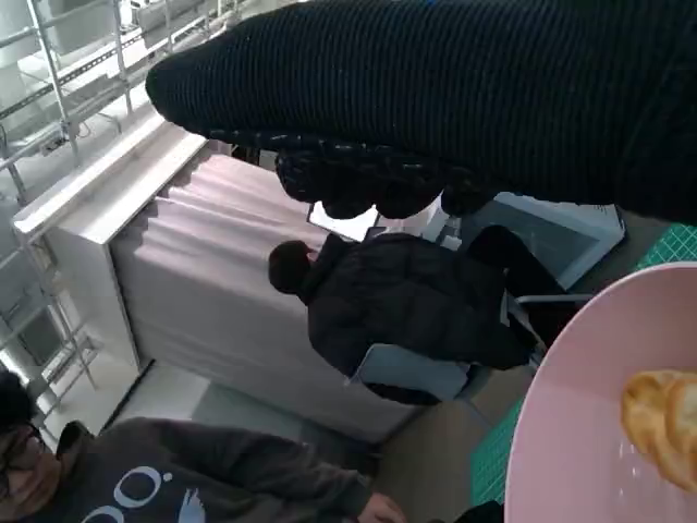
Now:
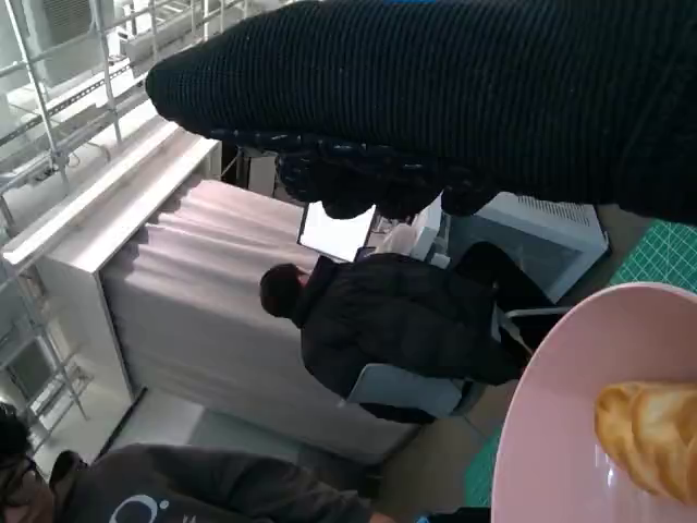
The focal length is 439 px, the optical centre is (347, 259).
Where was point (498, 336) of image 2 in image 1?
[506, 321]
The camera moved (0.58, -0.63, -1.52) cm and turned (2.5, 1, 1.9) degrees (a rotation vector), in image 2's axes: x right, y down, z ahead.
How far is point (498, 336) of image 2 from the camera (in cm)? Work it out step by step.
Same point in image 1: (506, 321)
Lens distortion: small
Without the rotation = (506, 321) rotated by (-2.5, -1, -1.9) degrees = (501, 335)
Shift in x = 501 - 498 = 3 px, too small to triangulate
Depth by eye ~ 126.5 cm
